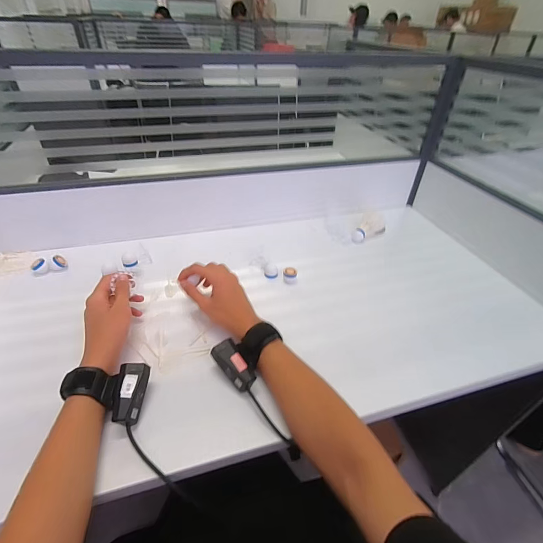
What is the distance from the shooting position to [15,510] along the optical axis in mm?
277

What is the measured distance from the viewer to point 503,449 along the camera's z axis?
107.2 cm

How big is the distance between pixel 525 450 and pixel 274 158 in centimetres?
130.9

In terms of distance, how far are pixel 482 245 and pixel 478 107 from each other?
33.8cm

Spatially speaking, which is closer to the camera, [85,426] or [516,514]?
[85,426]

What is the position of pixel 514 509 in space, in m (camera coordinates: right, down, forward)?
(0.768, 0.750, 0.989)

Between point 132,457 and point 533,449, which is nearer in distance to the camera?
point 132,457

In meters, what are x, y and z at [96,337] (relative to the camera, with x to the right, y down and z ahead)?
(-0.235, 0.088, 0.421)

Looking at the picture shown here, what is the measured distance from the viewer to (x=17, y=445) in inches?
19.35

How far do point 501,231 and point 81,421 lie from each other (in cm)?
79.1

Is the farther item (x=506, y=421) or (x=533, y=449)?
(x=533, y=449)

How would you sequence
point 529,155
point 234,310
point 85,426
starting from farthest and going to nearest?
point 529,155 → point 234,310 → point 85,426

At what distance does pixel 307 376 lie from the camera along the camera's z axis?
0.384m

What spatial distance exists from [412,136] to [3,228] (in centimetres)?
96.5

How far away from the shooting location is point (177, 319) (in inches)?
20.72

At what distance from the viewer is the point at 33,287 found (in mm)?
588

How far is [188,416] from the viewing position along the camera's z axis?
0.408m

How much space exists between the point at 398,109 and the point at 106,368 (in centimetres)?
88.2

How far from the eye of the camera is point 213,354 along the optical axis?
43.5 centimetres

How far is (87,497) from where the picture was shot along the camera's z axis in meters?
0.315

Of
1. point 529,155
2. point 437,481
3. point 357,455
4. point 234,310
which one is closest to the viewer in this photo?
point 357,455

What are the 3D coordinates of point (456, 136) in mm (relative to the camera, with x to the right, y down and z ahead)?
(458, -334, 777)

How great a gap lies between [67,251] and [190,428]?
1.458 feet
